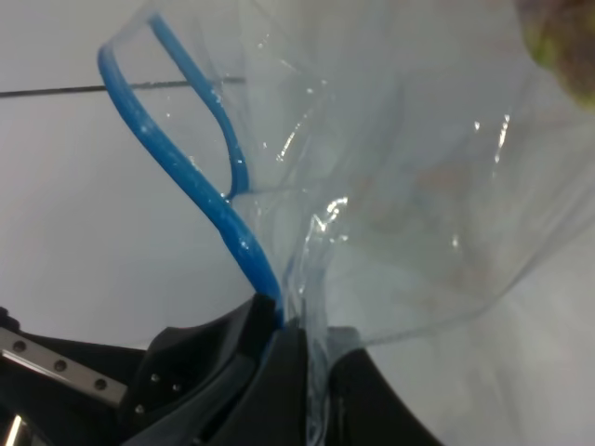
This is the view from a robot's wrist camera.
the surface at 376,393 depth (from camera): 3.6 inches
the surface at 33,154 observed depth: 19.6 inches
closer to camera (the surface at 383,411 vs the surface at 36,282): the surface at 383,411
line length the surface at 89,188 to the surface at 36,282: 3.6 inches
